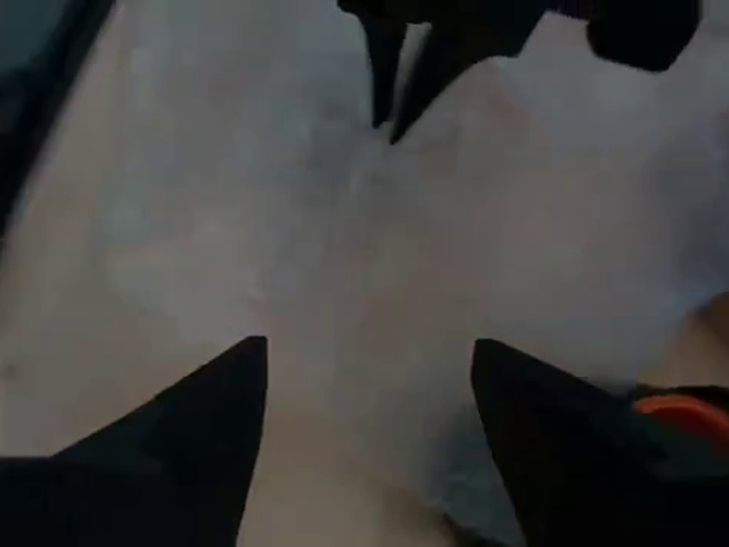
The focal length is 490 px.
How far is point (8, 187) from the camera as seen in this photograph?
20.9 centimetres

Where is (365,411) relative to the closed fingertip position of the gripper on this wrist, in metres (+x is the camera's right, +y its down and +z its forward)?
(-0.001, 0.052, 0.144)

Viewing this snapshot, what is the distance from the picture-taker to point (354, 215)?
27.6 cm

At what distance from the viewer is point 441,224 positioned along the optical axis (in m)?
0.297

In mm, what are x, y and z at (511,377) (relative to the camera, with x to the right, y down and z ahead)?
(26, 18, 89)

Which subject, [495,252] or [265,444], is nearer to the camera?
[265,444]

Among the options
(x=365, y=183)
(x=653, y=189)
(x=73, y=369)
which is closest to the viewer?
(x=73, y=369)

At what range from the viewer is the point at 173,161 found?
0.798 feet

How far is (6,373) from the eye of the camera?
0.642ft

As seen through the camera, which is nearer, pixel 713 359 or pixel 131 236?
pixel 131 236

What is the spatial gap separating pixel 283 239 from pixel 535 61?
228mm

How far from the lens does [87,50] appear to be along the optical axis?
0.237 m

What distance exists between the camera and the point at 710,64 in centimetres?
41.8

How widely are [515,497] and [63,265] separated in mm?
210

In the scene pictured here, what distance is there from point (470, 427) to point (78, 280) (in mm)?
214

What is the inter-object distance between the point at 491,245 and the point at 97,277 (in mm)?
220

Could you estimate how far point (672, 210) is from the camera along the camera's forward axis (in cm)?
37.2

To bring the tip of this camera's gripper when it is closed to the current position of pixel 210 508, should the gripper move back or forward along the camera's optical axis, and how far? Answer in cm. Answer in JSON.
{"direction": "back", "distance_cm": 4.2}

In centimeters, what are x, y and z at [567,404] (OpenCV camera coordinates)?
(3.0, 2.0, 7.6)

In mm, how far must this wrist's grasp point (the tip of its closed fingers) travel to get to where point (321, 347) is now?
146

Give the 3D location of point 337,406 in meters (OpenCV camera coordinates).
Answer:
(-0.014, 0.067, 0.249)

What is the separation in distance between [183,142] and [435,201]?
0.147 m

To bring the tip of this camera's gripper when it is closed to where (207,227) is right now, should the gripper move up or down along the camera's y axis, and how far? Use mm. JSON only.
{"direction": "up", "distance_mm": 42}

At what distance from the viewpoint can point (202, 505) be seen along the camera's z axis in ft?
0.213

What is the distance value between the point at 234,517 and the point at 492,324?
236 mm

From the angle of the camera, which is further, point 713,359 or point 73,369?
point 713,359

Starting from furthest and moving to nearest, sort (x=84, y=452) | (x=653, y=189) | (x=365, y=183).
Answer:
(x=653, y=189) > (x=365, y=183) > (x=84, y=452)
